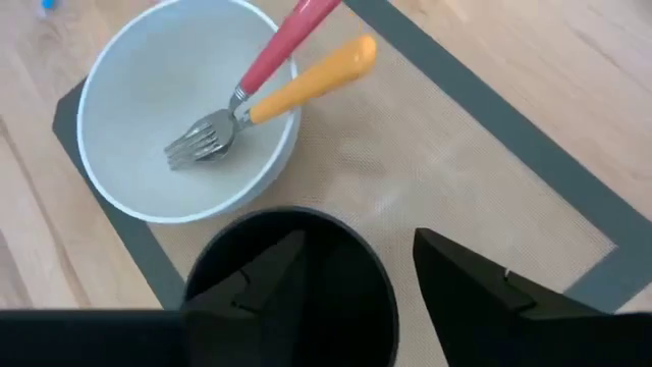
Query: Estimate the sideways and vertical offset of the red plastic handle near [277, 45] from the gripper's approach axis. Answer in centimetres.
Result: 3.9 left, 6.4 up
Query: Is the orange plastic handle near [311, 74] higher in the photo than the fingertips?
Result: yes
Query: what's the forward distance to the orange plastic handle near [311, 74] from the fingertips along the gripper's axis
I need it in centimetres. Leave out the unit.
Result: 7.3
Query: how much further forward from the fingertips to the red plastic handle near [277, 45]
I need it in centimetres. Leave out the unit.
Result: 10.5
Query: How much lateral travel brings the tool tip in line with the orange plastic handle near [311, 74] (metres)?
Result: 0.019 left
